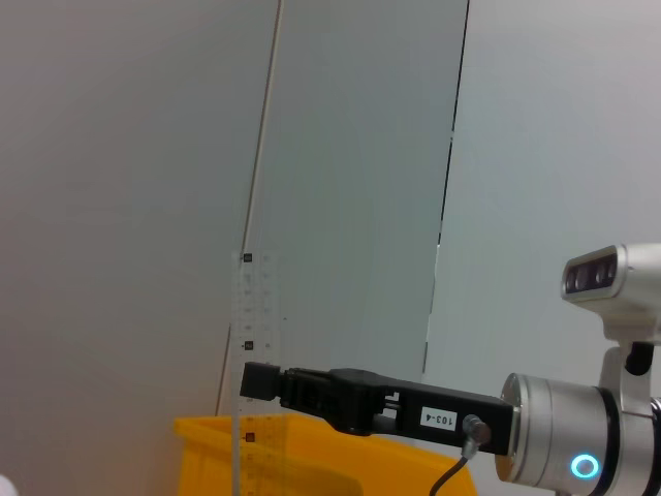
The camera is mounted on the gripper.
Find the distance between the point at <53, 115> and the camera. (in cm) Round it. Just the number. 43
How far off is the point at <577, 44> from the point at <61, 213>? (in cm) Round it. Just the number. 72
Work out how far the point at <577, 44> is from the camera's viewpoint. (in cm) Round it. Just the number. 86
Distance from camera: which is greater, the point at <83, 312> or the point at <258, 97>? point at <258, 97>
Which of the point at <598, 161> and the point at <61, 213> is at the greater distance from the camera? point at <598, 161>
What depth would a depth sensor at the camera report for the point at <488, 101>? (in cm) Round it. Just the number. 91
